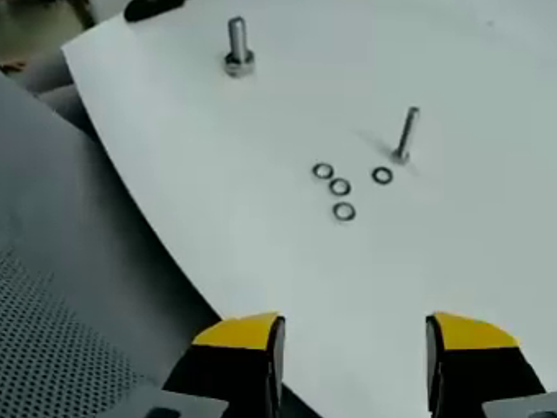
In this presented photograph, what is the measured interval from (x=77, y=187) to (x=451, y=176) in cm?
35.0

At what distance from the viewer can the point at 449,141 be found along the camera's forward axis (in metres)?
0.307

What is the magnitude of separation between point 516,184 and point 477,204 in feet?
0.184

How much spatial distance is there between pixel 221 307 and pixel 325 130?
190 mm

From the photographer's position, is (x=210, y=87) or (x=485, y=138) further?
(x=210, y=87)

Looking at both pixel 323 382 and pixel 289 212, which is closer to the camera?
pixel 323 382

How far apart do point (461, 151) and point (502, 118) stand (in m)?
0.087

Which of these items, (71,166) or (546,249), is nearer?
(546,249)

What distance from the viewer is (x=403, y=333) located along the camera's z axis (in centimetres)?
22.0

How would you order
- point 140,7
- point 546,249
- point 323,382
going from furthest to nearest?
point 140,7 > point 546,249 > point 323,382

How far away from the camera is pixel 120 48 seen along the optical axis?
1.468 ft

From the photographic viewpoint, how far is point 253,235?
273mm

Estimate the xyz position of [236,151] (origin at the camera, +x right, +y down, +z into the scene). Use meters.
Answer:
(-0.040, -0.053, 0.320)

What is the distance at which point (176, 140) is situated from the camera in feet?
1.093

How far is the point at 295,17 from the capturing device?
1.496 ft

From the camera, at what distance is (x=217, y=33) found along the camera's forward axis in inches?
17.35

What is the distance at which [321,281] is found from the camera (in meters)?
0.248

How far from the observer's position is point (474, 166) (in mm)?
289

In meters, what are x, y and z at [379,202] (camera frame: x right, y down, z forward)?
(0.083, -0.005, 0.279)

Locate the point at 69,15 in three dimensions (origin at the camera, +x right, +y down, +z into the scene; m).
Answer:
(-1.949, -1.570, 2.302)

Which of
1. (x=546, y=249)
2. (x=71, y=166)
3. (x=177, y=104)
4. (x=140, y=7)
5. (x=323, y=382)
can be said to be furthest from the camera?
(x=140, y=7)

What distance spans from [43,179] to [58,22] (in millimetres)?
3108

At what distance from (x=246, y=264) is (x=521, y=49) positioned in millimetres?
511
